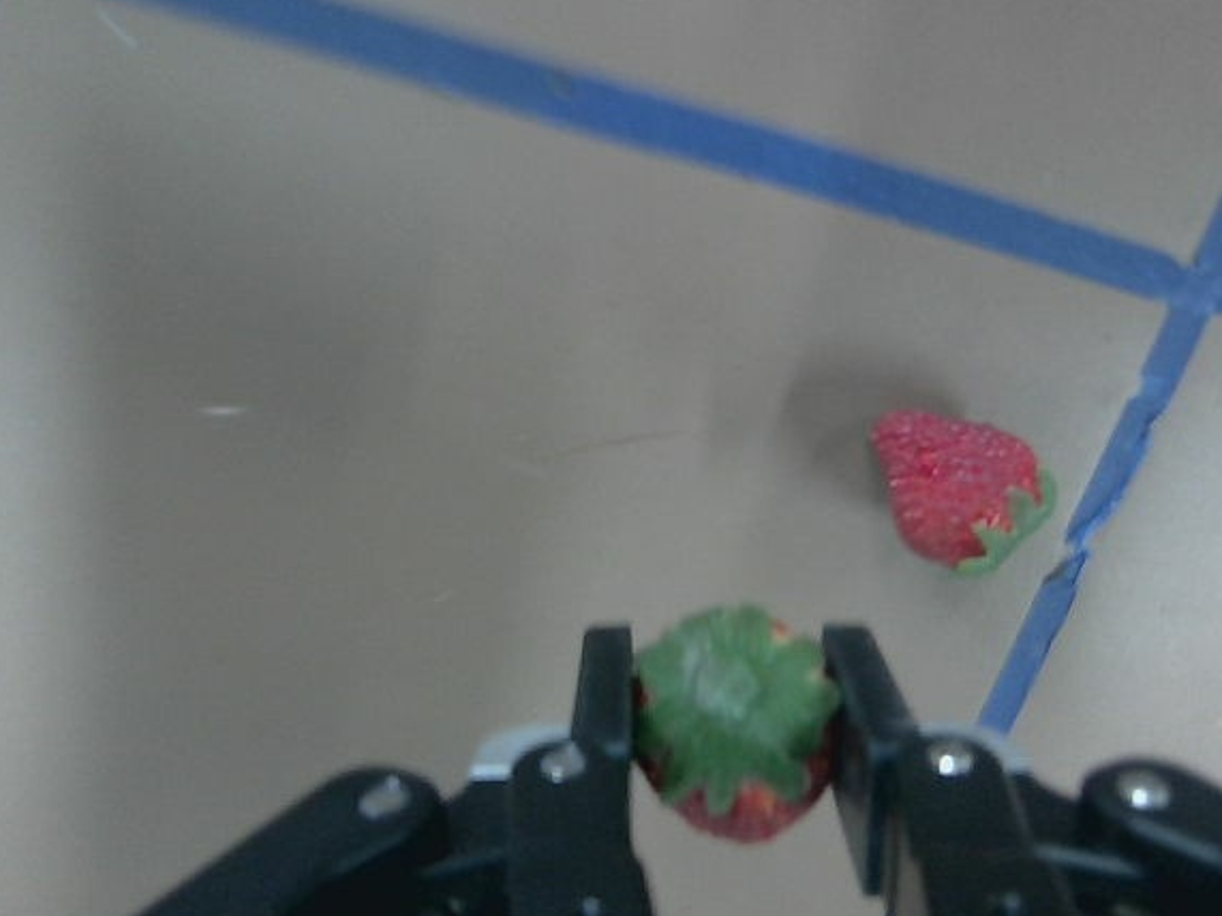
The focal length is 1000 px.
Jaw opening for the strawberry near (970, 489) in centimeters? 3 centimetres.
